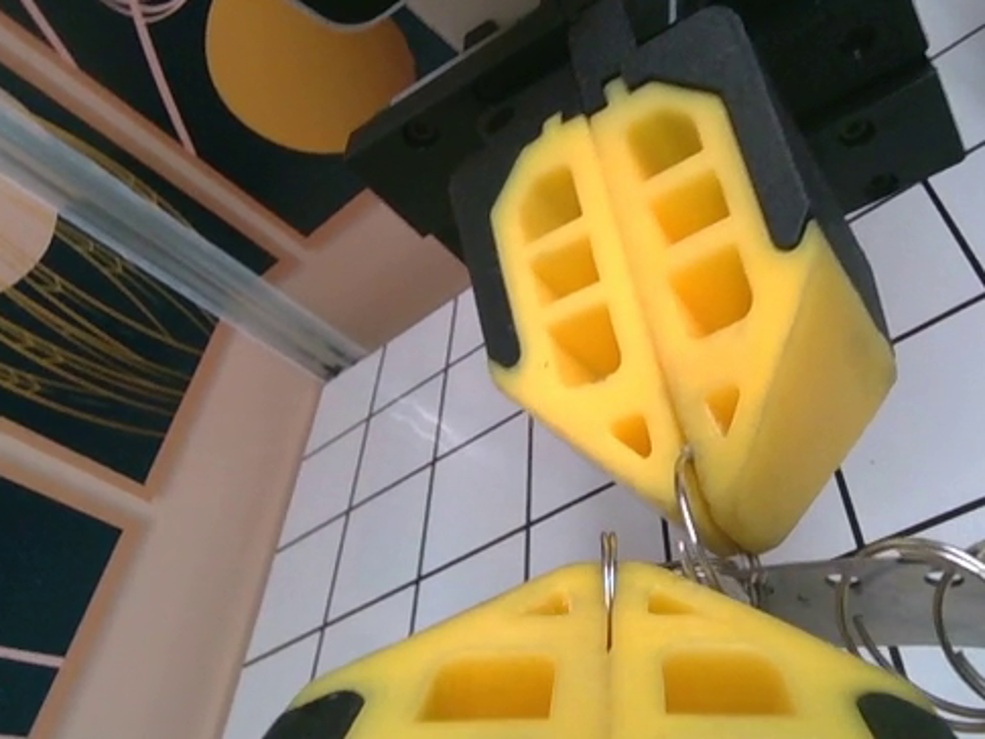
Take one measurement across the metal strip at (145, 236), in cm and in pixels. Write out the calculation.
Physical span ≈ 5.7 cm
Edge pixels: (129, 260), (162, 212)
Span in the image = sqrt((162 - 129)^2 + (260 - 212)^2) = 58 px
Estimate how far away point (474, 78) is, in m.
0.138
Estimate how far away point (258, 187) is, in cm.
77.3
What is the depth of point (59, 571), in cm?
59.2
